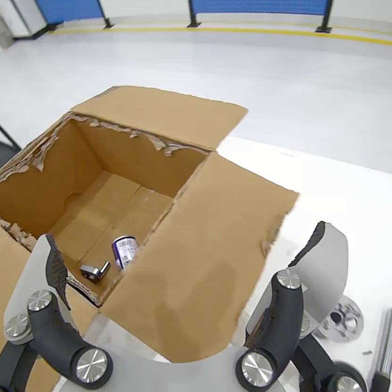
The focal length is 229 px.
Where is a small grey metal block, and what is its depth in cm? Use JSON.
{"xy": [94, 271], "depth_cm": 39.0}
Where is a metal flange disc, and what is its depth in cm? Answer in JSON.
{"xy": [342, 320], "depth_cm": 26.8}
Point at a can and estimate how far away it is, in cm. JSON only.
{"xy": [124, 252], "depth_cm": 36.8}
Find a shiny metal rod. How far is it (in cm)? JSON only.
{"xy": [385, 352], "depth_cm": 27.2}
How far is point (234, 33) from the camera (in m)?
2.265
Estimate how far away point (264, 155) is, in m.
0.486
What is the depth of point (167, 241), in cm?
25.5
